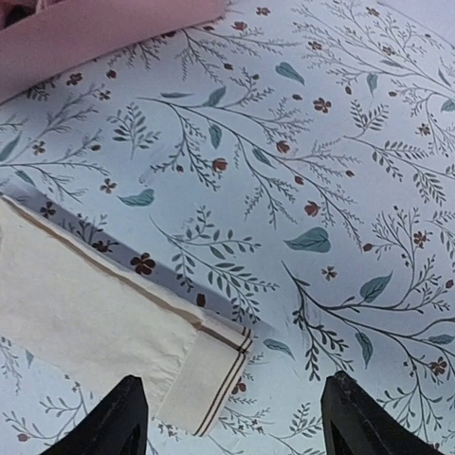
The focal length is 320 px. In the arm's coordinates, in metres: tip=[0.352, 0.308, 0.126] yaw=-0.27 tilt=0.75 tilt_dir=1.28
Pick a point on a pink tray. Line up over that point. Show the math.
Pink tray: at (67, 33)
Where the gripper would land: (230, 359)
Offset right in the picture: about -0.140 m
Offset up in the picture: about 0.253 m
Picture right, in the arm's axes = (cos(yaw), sin(yaw)) = (cos(-0.27), sin(-0.27)) = (0.964, -0.267)
Picture up, in the arm's axes = (-sin(yaw), cos(yaw)) = (0.267, 0.964)
Move = offset right * picture right + offset up * picture up = -0.140 * (0.964, -0.267) + 0.253 * (0.267, 0.964) = (-0.067, 0.281) m
New position = tip + move = (0.352, 0.308) + (-0.067, 0.281) = (0.285, 0.589) m
Distance to move = sqrt((-0.067)^2 + 0.281^2) = 0.289 m
Lined up before the move (within 0.02 m)? 0.289 >= 0.02, so no
